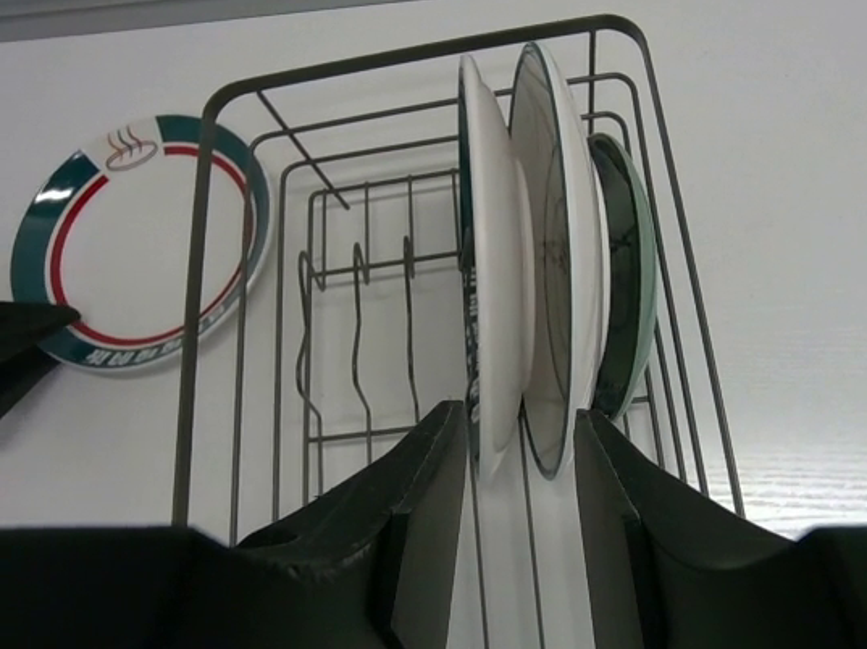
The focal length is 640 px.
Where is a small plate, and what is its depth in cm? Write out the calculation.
Position in the image: (632, 233)
Edges: (622, 147), (625, 410)
Span in the image = √((625 - 622)² + (410 - 147)²) = 263 px
Real span ≈ 11.7 cm
Distance from the camera = focal length · real span / span in the image = 640 · 11.7 / 263 = 28.5 cm
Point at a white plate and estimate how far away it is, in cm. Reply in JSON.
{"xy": [549, 139], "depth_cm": 24.6}
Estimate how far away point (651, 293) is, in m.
0.269
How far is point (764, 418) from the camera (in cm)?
37.2
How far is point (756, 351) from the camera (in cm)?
38.5
